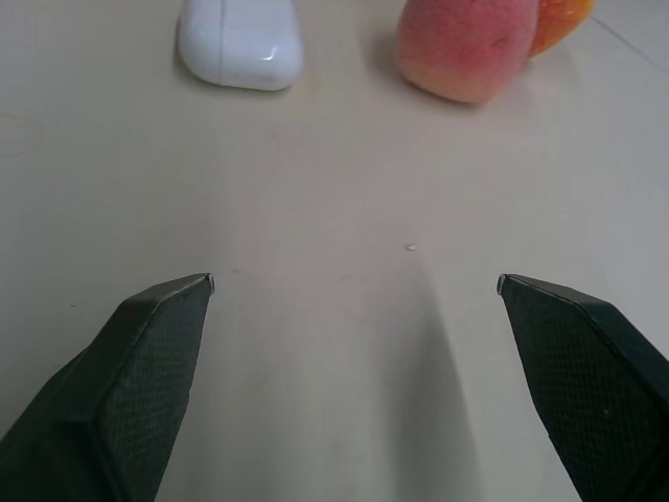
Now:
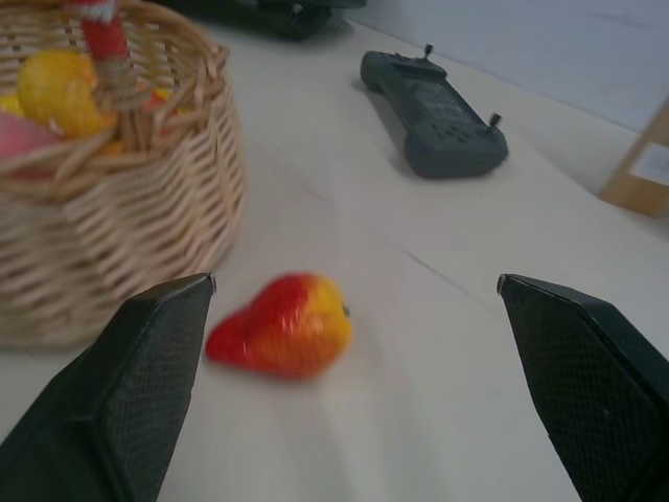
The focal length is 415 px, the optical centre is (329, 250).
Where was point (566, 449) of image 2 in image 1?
on the gripper
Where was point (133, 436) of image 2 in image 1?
on the gripper
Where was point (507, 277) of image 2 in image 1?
on the gripper
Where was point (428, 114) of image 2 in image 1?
out of view
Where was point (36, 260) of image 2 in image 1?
out of view
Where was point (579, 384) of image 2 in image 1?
on the gripper
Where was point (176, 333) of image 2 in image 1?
on the gripper
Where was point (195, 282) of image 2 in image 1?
on the gripper
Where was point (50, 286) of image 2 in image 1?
out of view
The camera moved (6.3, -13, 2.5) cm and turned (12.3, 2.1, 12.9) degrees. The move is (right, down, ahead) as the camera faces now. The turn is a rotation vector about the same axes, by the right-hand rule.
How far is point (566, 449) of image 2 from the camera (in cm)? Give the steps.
In image 1: it moves with the camera, so can't triangulate
Depth by eye ~ 7.4 cm
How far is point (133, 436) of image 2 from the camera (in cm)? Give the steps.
In image 1: it moves with the camera, so can't triangulate
Depth by eye ~ 6.1 cm
